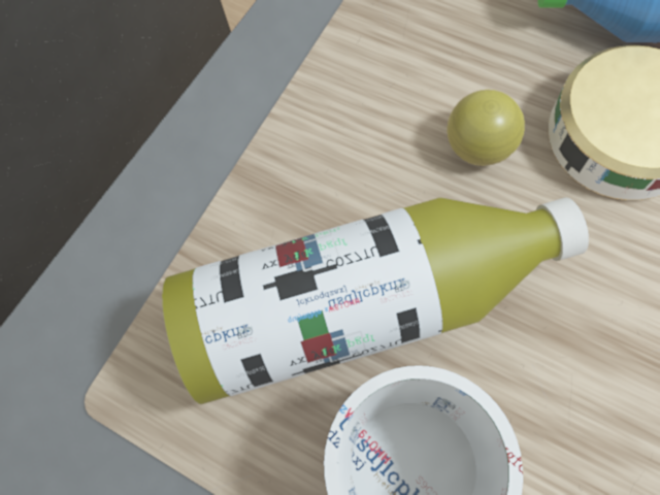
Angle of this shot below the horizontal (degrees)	69
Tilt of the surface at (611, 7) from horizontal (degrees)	83
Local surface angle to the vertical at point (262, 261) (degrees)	56
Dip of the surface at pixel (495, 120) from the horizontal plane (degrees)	21
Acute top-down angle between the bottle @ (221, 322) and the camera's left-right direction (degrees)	16
